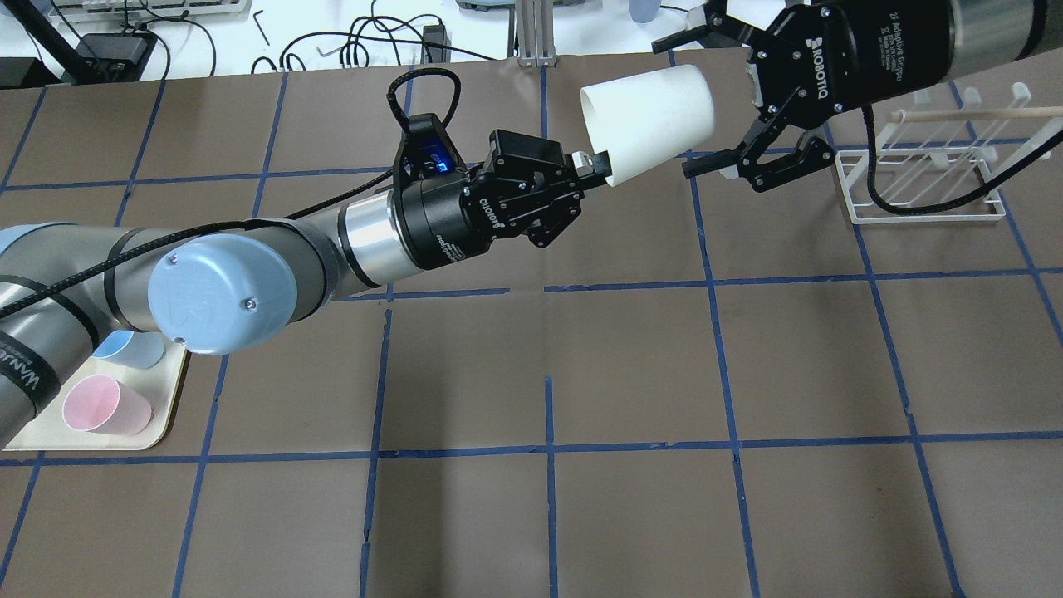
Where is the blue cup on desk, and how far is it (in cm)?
(642, 11), 117.8 cm
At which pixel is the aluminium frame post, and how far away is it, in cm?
(536, 18), 97.2 cm
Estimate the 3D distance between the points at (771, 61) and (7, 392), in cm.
51.9
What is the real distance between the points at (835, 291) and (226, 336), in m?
0.81
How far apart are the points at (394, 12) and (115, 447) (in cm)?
99.3
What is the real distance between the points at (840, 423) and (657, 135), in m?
0.56
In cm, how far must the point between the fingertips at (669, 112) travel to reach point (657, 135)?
3.3
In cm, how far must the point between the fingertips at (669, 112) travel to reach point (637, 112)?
3.9
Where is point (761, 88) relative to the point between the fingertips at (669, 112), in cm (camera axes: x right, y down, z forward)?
5.9, -0.9, -2.4
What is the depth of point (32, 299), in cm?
35.9
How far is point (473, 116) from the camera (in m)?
1.03
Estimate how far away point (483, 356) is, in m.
0.84
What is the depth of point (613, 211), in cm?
93.7
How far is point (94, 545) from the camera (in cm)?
76.7
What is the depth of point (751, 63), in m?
0.40
